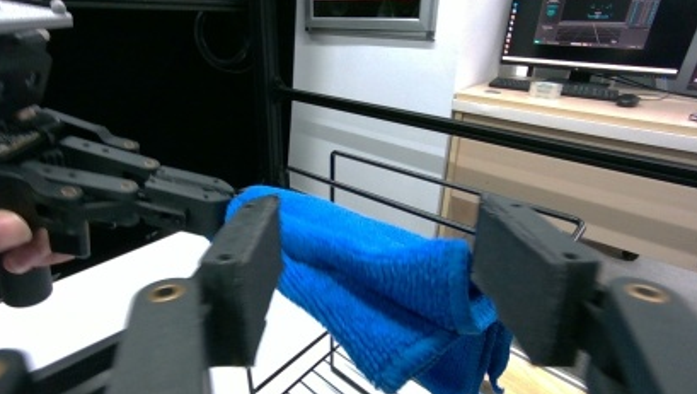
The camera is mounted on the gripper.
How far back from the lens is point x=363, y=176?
I'd estimate 175.5 cm.

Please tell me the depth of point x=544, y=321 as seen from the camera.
It's 7.2 cm away.

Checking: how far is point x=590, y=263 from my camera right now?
6.8 cm from the camera.

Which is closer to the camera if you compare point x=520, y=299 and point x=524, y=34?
Point x=520, y=299 is closer.

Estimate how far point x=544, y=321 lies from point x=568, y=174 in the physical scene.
Somewhere around 135.1 cm.

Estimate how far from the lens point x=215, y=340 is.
It's roughly 7.2 cm from the lens.

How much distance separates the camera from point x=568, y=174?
About 122.9 cm from the camera.

